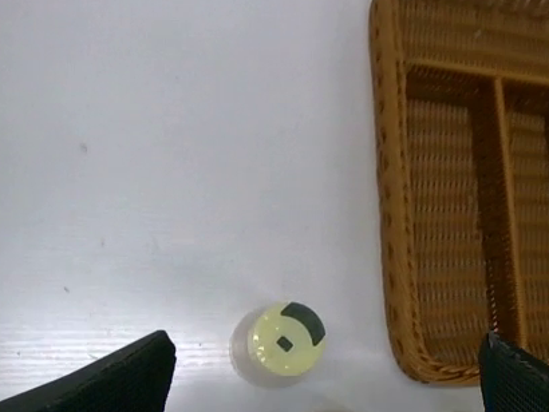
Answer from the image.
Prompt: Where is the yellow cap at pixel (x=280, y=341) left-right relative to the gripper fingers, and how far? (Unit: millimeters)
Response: 34 mm left

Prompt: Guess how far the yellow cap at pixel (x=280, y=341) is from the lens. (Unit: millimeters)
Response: About 327 mm

